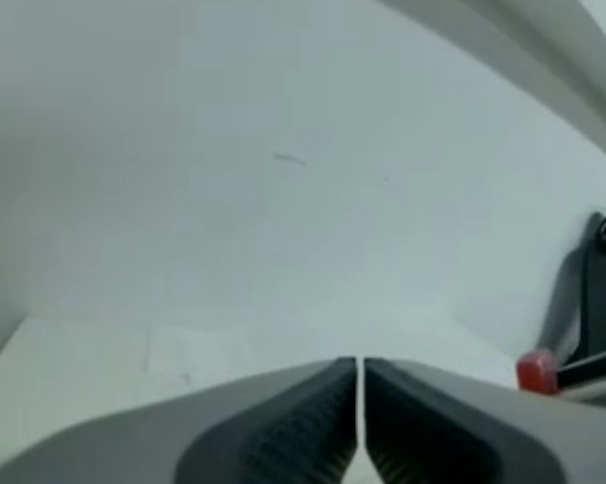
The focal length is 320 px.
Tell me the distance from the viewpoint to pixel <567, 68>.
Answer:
around 23.0 inches
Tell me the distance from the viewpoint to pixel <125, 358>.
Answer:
around 15.1 inches
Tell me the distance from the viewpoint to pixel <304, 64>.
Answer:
around 16.0 inches
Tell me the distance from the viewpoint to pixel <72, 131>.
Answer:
around 13.7 inches
